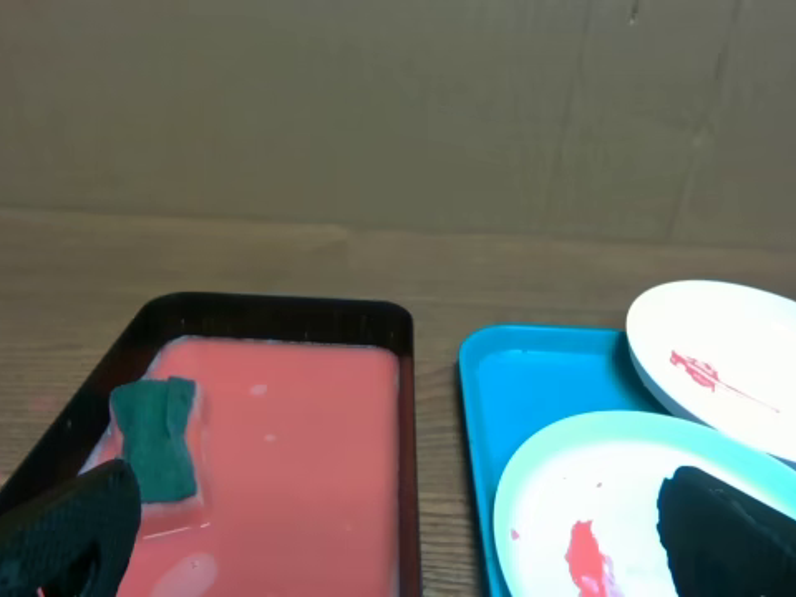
Between saying the dark green sponge is on the photo's right and saying it is on the photo's left, which is the mistake, the first or the second? the first
Which way should the gripper move sideways to back away from the dark green sponge, left or right, from the camera's view? right
